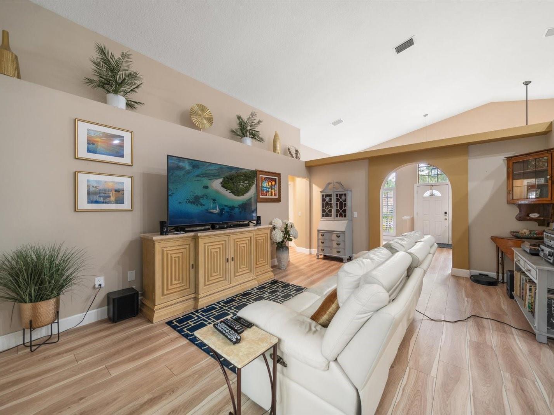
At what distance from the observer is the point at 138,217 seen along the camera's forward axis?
2.91 m

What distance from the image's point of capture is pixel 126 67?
3.07 metres

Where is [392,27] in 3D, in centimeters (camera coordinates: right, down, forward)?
(151, -235, 283)

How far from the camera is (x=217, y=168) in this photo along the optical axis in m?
3.32

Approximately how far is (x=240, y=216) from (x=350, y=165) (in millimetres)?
3114

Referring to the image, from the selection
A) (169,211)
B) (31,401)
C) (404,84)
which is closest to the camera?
(31,401)

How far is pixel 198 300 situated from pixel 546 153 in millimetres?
5282

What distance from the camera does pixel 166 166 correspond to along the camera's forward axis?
3.06 metres

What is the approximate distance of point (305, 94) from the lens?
4331 mm

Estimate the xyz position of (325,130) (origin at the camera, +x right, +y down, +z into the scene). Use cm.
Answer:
(136, -213, 607)

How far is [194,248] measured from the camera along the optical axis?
290 cm

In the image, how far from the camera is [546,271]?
6.26 ft

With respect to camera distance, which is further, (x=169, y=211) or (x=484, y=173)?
(x=484, y=173)

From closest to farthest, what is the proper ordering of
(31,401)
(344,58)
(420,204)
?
(31,401) → (344,58) → (420,204)

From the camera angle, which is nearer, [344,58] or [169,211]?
[169,211]

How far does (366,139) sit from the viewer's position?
281 inches

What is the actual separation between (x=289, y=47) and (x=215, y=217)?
2647 mm

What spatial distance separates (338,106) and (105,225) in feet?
15.3

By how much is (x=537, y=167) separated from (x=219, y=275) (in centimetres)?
495

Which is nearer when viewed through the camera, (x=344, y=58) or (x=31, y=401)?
(x=31, y=401)

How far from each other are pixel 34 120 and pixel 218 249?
7.35 ft

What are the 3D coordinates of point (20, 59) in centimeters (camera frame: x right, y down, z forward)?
(-263, -153, 240)

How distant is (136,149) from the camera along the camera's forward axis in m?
2.87
